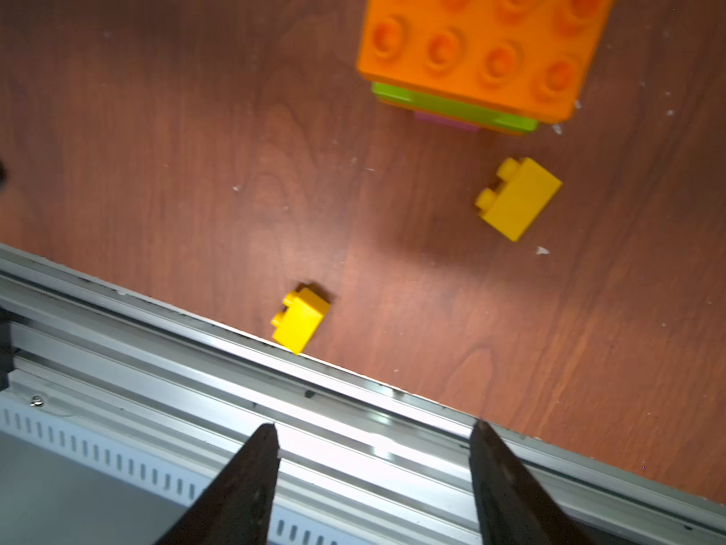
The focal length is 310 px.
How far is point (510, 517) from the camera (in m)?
0.069
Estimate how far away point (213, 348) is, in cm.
21.8
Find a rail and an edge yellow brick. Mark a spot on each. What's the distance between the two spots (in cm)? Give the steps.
Rail: at (191, 377), depth ~ 21.5 cm
Edge yellow brick: at (301, 320), depth ~ 17.9 cm
Gap across the image ~ 9.6 cm
Depth gap = 21.5 - 17.9 = 3.6 cm
Total distance = sqrt(gap across the image**2 + depth gap**2) = sqrt(9.6**2 + 3.6**2) = 10.3 cm
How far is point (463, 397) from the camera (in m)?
0.191
